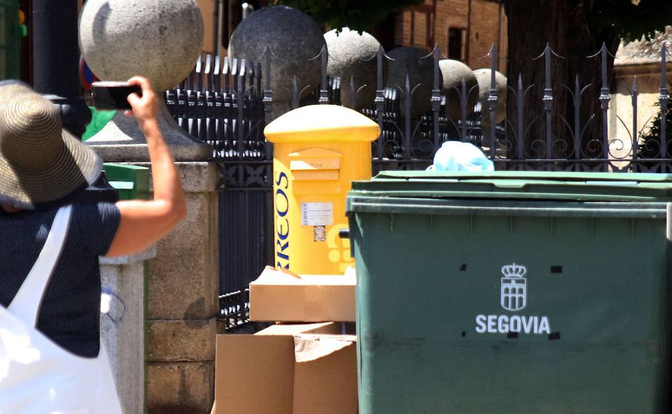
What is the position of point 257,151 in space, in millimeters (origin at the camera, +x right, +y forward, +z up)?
(-482, 14427, 343)

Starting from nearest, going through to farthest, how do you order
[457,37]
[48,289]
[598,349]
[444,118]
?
[48,289], [598,349], [444,118], [457,37]

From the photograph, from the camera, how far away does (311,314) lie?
1045 centimetres

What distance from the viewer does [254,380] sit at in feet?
33.5

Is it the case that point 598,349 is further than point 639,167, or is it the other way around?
point 639,167

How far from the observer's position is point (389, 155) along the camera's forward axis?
17.2 m

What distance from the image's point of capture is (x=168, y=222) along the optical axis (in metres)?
5.89

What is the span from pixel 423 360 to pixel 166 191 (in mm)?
3039

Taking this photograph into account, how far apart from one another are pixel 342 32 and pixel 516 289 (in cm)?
1352

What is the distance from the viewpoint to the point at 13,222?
570cm

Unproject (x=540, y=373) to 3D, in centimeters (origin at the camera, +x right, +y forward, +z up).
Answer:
(76, 865, -61)

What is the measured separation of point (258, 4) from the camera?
135 feet

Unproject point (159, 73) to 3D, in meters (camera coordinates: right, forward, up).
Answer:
(-0.97, 12.95, 0.74)

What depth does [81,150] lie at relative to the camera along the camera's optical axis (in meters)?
5.99

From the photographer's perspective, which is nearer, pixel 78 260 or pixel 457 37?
pixel 78 260

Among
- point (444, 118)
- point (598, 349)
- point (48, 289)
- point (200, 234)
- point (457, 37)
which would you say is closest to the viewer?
point (48, 289)

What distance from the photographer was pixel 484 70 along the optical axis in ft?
125

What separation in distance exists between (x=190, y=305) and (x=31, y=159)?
7.38 metres

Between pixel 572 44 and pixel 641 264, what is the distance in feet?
41.5

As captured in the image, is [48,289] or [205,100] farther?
[205,100]

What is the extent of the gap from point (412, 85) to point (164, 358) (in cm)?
1156

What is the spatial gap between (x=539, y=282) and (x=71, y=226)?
10.8 feet

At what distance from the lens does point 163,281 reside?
13.0 meters
